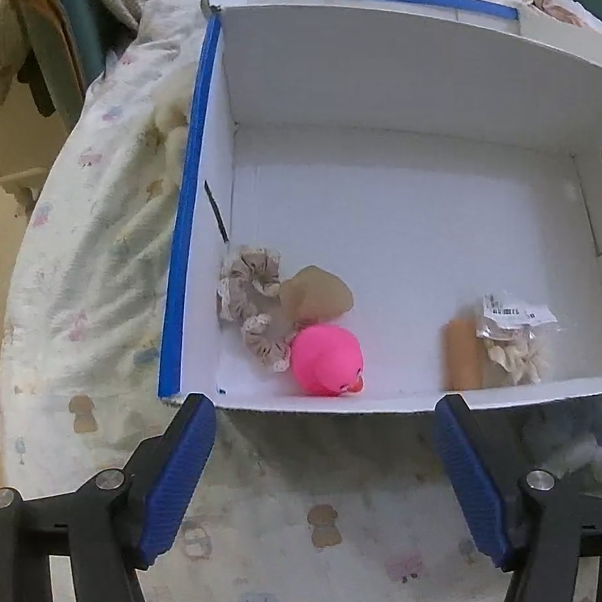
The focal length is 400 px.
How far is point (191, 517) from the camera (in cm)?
20.8
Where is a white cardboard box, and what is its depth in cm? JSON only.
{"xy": [420, 64], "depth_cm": 24.5}
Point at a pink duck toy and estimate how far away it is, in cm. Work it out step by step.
Location: (329, 360)
Opposite edges: (288, 359), (363, 359)
Apparent size = 363 - 288 = 75 px
Physical size ≈ 4.7 cm
Distance from the camera = focal length × physical size / apparent size = 400 × 4.7 / 75 = 25.1 cm
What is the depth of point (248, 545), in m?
0.202
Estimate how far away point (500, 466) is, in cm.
7.7
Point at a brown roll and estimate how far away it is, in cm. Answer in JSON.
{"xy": [461, 357], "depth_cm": 26.6}
